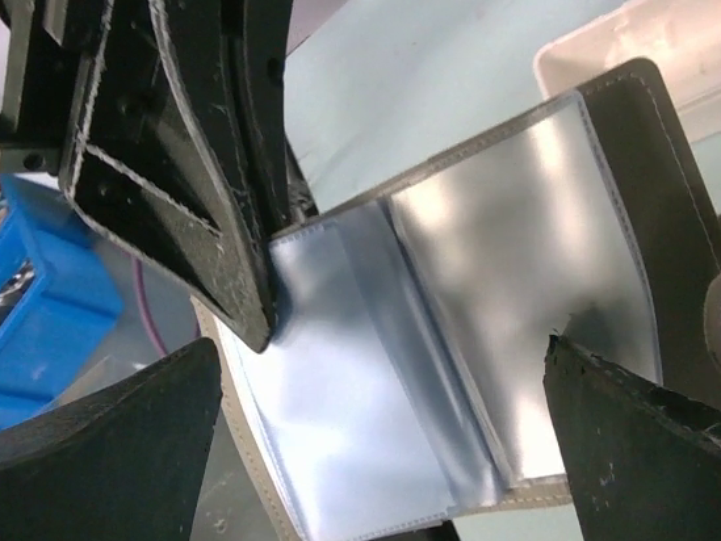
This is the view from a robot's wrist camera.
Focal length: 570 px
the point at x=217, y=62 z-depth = 15.8 cm
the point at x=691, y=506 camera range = 7.6 cm
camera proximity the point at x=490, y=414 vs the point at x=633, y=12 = the point at x=490, y=414
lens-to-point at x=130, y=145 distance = 17.6 cm
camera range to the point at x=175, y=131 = 16.9 cm
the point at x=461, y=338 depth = 15.1 cm
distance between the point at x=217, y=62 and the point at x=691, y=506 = 14.9 cm
